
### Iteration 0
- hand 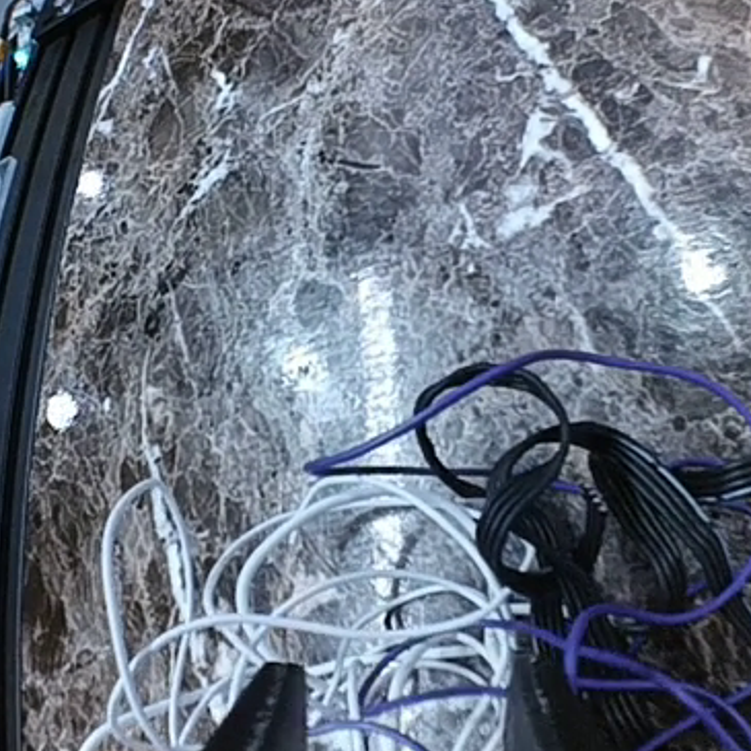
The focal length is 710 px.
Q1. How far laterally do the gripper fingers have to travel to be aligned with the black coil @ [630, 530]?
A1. 4.4 centimetres right


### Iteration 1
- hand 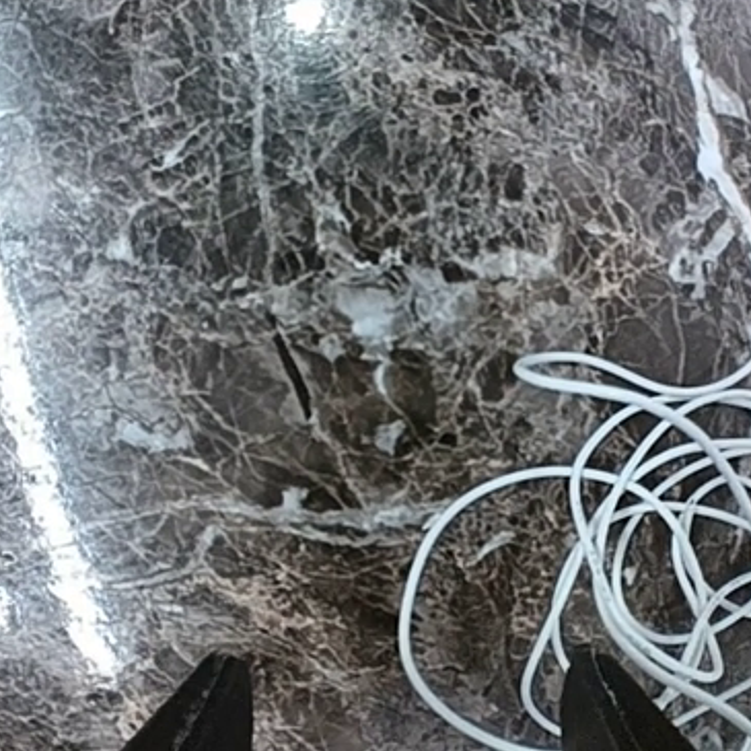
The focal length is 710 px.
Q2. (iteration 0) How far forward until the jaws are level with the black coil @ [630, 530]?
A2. about 3.9 centimetres

